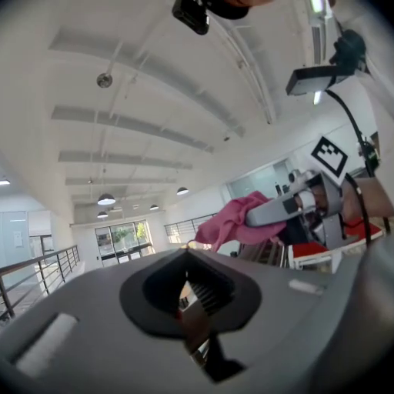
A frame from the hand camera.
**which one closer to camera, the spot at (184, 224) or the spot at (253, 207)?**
The spot at (253, 207)

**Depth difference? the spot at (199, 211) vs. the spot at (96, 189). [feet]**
6.5 ft

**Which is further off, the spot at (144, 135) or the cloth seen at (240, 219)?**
The spot at (144, 135)

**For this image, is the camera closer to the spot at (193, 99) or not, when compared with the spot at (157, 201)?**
Yes

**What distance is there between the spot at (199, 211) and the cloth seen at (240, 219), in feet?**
19.7 ft

